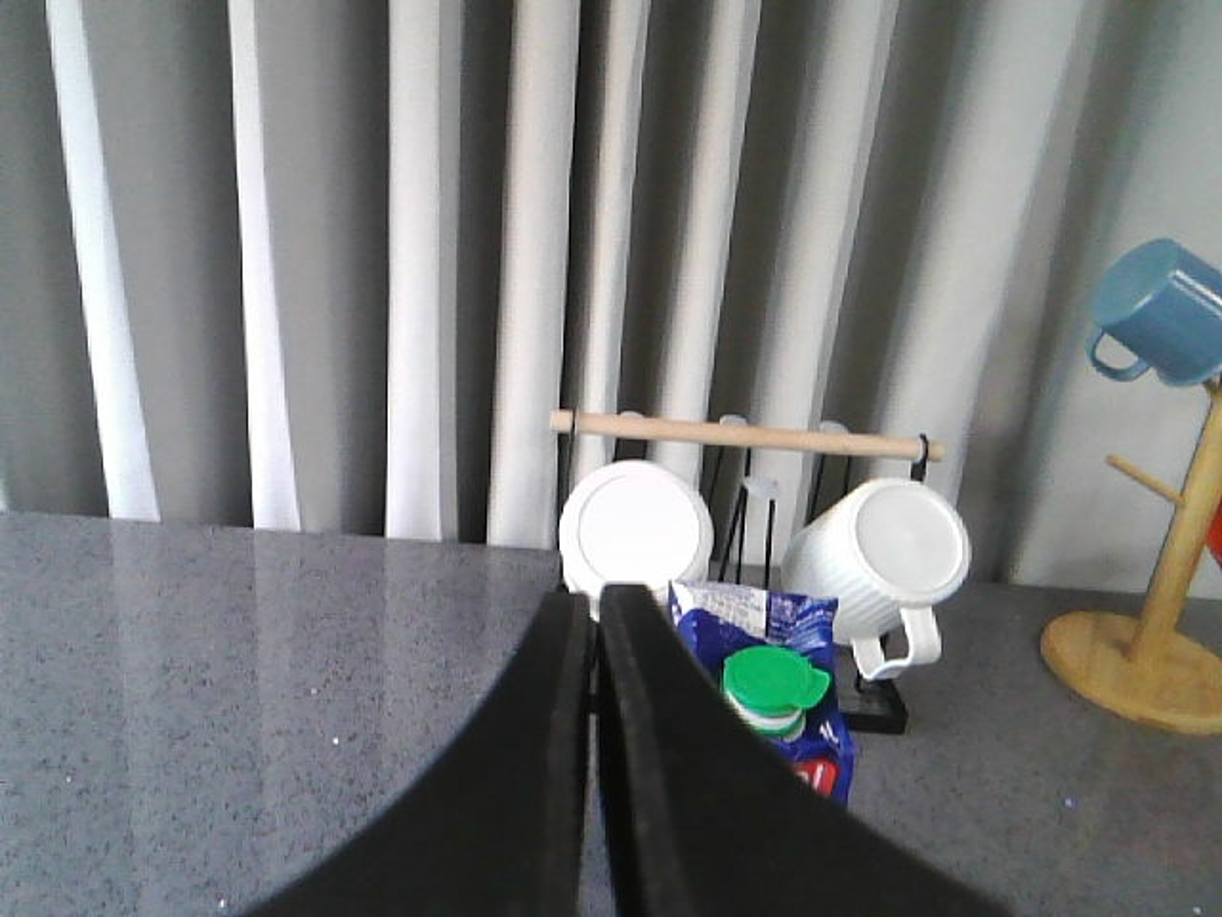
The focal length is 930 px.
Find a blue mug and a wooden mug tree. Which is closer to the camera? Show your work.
Blue mug: at (1156, 300), depth: about 56.5 cm
Wooden mug tree: at (1127, 663), depth: about 68.1 cm
Comparison: 56.5 < 68.1
Closer: blue mug
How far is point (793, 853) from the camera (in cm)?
6.4
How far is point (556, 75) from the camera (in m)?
0.609
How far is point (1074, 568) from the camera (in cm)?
80.0
